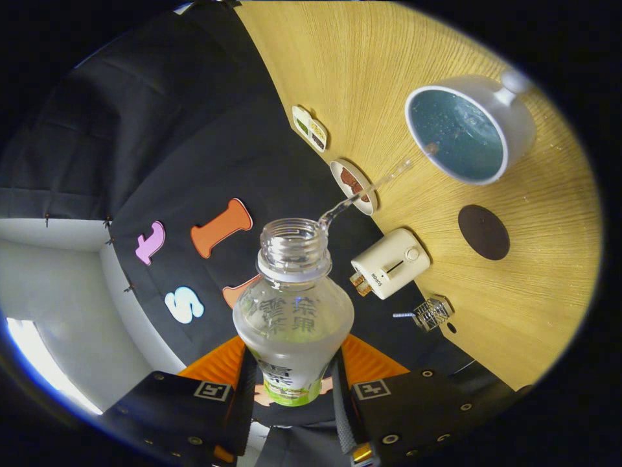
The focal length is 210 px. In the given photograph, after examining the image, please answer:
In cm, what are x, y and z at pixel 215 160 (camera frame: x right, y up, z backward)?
(-44.1, 40.0, -87.4)

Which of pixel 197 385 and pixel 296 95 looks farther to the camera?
pixel 296 95

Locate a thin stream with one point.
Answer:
(372, 188)

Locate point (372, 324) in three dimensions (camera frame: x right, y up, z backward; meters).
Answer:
(0.231, -0.378, -0.691)

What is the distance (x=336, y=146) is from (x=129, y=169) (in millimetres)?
1316

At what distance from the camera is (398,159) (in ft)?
1.086

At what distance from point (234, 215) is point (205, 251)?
0.761 ft

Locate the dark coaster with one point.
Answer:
(483,232)

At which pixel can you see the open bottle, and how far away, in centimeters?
(293, 305), 9.0 centimeters

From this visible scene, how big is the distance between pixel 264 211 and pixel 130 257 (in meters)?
0.985

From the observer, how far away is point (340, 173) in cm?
61.0

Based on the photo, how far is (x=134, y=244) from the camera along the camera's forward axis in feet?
3.145

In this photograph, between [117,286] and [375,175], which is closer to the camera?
[375,175]

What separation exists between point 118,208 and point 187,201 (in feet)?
2.740

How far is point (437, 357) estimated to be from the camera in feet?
2.065

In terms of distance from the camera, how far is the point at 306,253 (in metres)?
0.085

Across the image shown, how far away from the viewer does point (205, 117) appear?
2.957ft

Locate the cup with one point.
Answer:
(460, 133)

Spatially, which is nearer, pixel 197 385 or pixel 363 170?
pixel 197 385

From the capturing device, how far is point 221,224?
2.733ft

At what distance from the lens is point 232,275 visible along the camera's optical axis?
80.0cm
